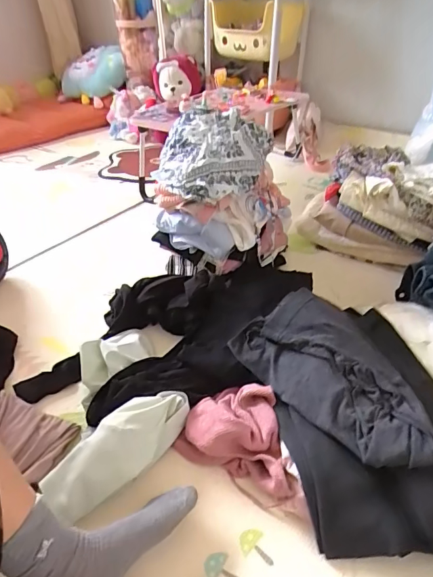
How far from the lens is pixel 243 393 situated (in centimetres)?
71.9

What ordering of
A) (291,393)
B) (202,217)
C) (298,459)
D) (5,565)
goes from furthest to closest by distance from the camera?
(202,217) → (291,393) → (298,459) → (5,565)

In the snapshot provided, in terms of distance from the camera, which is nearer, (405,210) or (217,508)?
(217,508)

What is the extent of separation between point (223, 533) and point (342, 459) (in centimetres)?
20.0

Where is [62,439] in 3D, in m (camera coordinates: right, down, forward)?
(-0.262, 0.257, 0.709)

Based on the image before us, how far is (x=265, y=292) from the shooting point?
0.855 metres

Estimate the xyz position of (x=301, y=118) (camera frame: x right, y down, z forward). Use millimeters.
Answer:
(326, -653, 1613)

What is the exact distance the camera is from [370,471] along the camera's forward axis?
0.559 meters

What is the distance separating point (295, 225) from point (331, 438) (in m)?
0.655

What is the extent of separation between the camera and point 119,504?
2.131ft

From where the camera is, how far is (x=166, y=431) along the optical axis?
68.1 cm

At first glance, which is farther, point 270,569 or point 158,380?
point 158,380

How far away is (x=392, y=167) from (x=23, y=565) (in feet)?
3.240

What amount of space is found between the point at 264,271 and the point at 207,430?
41.7cm

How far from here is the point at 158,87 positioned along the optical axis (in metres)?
1.827

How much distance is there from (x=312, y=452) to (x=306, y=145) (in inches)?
53.04

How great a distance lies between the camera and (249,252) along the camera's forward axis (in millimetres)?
925

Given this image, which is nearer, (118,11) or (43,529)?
(43,529)

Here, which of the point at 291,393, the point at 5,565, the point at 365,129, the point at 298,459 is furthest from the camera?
the point at 365,129

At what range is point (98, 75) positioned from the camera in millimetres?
2224

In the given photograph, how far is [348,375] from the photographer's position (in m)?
0.646

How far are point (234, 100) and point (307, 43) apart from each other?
51.0cm

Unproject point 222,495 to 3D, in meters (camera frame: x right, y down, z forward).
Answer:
(0.009, 0.319, 0.631)
